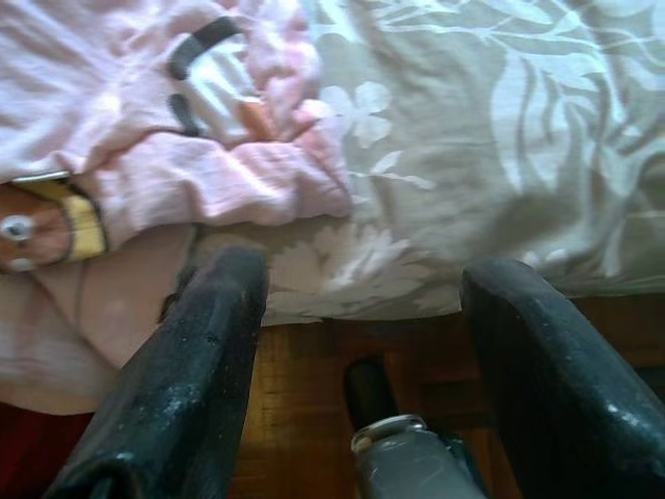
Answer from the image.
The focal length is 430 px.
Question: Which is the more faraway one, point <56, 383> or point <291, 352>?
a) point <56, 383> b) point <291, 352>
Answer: b

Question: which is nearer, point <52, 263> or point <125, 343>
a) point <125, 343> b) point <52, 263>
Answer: b

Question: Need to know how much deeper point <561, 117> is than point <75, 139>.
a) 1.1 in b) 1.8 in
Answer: b

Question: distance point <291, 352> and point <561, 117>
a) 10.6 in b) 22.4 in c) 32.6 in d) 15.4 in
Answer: b

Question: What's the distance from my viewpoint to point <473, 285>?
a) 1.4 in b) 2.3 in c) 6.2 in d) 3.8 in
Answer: d

